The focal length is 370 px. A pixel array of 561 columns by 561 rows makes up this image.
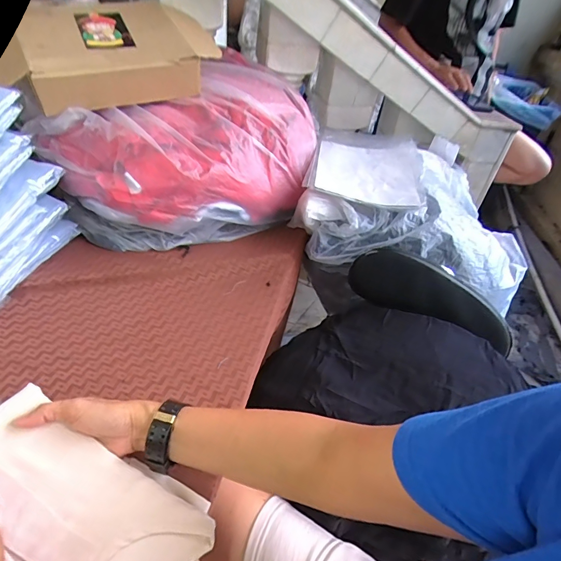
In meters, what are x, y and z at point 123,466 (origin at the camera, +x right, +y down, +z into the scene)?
(-0.174, 0.205, 0.407)

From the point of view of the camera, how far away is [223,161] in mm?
642

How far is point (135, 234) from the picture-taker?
0.699 meters

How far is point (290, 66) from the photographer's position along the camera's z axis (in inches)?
35.57

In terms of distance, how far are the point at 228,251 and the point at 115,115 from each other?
0.307 m

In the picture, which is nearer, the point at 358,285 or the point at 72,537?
the point at 72,537

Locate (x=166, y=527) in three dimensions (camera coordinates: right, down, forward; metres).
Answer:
(-0.118, 0.256, 0.385)

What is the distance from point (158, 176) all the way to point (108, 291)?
8.79 inches

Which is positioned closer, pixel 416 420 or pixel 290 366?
pixel 416 420

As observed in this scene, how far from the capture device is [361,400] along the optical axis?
0.559 m

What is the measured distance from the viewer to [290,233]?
0.817m

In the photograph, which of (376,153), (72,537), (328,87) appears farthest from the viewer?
(328,87)

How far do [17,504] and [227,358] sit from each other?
0.969ft

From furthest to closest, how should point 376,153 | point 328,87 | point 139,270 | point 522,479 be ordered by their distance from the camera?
point 328,87 → point 376,153 → point 139,270 → point 522,479

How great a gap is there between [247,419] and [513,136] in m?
1.090

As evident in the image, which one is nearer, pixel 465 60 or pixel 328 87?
pixel 328 87

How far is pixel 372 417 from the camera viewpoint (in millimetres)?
544

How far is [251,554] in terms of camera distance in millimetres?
470

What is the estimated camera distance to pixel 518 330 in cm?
161.8

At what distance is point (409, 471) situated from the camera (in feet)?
0.895

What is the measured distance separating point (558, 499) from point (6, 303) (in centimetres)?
72.2

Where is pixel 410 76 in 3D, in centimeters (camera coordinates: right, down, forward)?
(32.9, -51.4, 93.0)

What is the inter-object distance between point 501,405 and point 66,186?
679 millimetres
